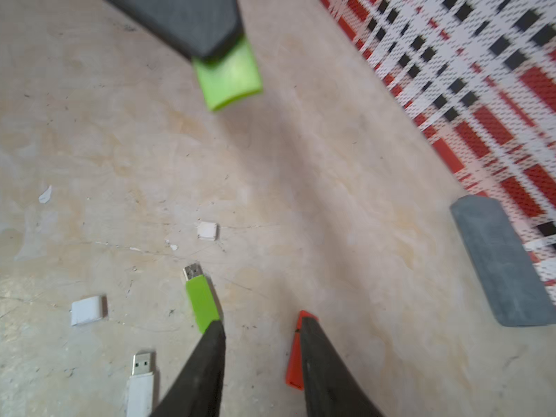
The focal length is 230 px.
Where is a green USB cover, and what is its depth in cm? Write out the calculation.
Position in the image: (231, 79)
Endpoints: (199, 86), (256, 61)
Span in the image = sqrt((256 - 199)**2 + (86 - 61)**2) = 62 px
Physical span ~ 1.8 cm
Depth = focal length * physical span / span in the image = 230 * 1.8 / 62 = 6.7 cm
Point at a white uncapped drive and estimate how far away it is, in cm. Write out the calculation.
Position in the image: (140, 386)
Endpoints: (128, 382), (154, 384)
Span in the image = sqrt((154 - 128)**2 + (384 - 382)**2) = 26 px
Physical span ~ 1.8 cm
Depth = focal length * physical span / span in the image = 230 * 1.8 / 26 = 15.9 cm
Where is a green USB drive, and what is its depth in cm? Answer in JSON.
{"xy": [201, 301], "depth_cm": 20.1}
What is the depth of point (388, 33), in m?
0.492
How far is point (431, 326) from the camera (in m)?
0.266
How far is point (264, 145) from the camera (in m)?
0.312
